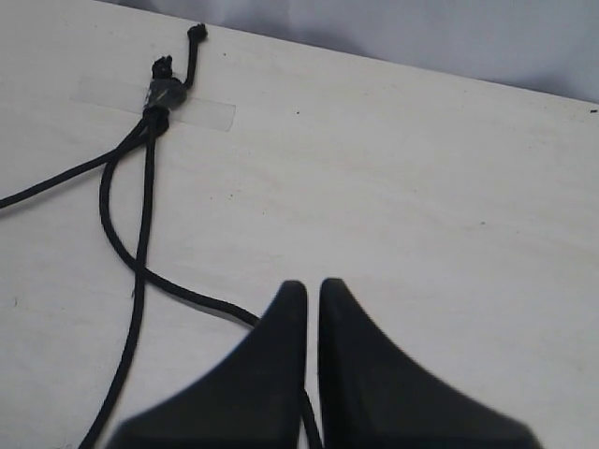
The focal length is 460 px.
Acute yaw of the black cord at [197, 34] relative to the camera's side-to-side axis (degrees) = 87
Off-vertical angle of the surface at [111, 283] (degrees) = 90
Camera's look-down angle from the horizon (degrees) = 60
